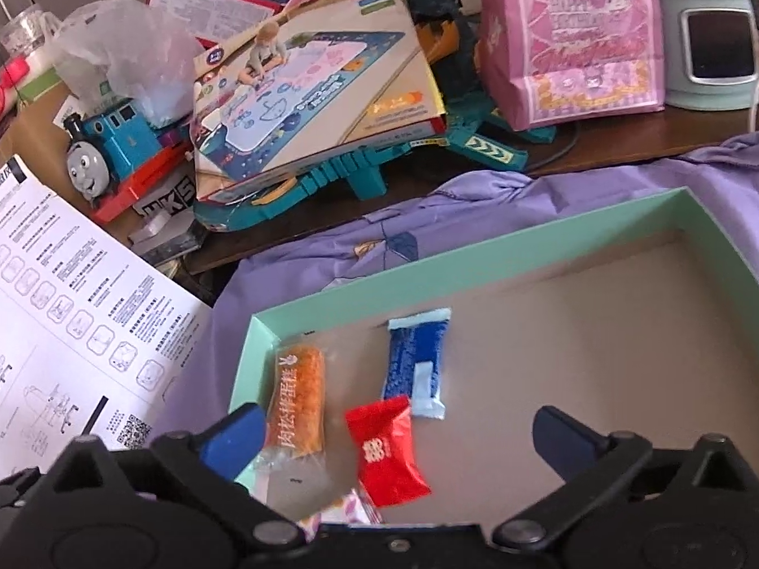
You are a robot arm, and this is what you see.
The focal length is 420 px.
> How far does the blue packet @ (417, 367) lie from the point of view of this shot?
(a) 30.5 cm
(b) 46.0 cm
a
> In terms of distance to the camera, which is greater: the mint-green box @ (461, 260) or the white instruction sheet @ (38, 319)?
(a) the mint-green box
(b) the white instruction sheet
b
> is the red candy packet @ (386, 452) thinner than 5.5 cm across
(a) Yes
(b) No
a
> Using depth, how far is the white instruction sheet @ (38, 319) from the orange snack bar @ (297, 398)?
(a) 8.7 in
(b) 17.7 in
b
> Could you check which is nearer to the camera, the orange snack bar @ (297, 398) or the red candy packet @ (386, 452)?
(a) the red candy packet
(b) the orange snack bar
a
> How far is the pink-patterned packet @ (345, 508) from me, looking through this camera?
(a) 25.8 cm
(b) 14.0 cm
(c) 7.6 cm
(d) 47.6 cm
a
